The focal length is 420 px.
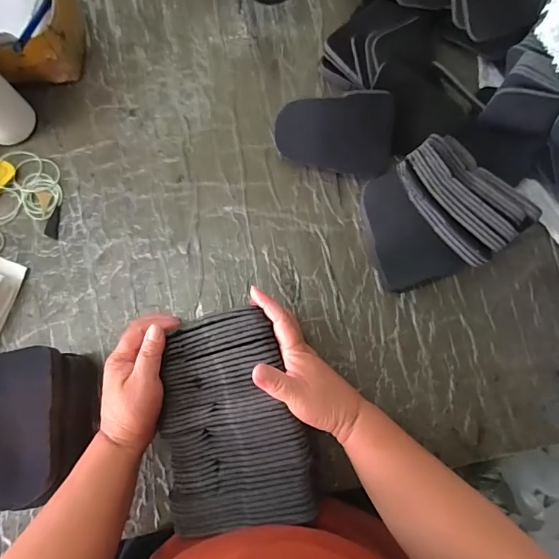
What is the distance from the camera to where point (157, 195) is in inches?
20.52

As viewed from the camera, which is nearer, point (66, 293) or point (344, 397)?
point (344, 397)

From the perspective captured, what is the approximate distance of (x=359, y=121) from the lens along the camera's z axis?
499 mm

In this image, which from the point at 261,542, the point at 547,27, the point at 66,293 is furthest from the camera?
the point at 66,293

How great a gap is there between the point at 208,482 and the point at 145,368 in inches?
4.83

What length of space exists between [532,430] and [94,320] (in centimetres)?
51.8

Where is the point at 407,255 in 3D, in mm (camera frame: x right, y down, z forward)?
(152, -30, 503)

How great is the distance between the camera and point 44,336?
0.494 metres

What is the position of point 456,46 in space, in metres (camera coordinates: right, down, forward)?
(0.233, -0.307, 0.548)

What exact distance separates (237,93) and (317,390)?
1.295 ft

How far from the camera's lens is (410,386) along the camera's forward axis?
490mm

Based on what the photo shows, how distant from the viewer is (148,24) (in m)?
0.552

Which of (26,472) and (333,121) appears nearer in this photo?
(26,472)

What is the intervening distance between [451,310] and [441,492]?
0.223m

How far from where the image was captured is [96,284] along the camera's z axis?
0.501m

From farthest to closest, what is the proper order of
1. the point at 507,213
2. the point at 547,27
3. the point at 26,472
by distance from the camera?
the point at 507,213
the point at 26,472
the point at 547,27

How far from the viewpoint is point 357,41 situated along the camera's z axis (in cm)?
48.1

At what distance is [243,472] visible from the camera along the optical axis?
0.386 metres

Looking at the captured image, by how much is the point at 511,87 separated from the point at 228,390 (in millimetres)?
428

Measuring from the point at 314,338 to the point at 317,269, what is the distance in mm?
82

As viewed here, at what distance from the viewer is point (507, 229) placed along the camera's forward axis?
42.6cm

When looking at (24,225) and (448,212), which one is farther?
(24,225)

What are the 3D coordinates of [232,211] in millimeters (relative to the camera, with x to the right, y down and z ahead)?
(-58, -86, 521)
